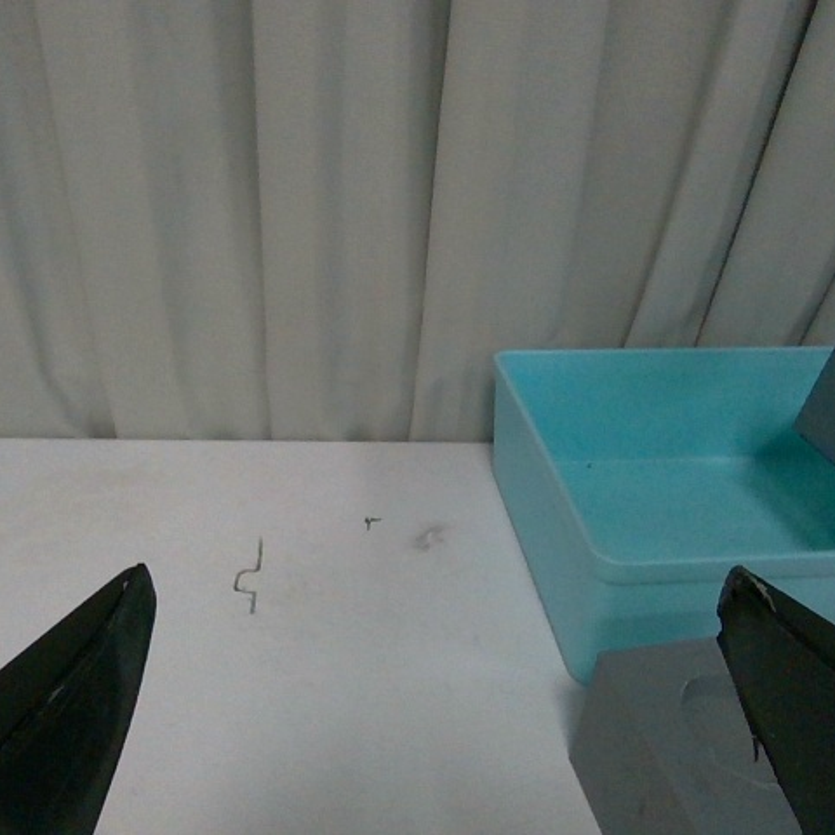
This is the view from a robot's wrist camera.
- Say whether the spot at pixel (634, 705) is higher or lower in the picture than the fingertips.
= Lower
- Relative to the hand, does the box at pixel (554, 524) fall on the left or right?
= right
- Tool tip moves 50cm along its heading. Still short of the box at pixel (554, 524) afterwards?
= No
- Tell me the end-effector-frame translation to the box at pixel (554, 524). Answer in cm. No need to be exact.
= 10 right / 18 down / 24 forward
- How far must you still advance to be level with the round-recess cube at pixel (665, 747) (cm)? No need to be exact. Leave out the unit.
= 9
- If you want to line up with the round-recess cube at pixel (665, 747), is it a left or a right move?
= right
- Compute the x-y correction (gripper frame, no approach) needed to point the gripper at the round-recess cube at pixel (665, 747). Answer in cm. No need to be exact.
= 11 right / 17 down
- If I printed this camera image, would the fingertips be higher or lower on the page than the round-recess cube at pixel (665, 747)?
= Higher
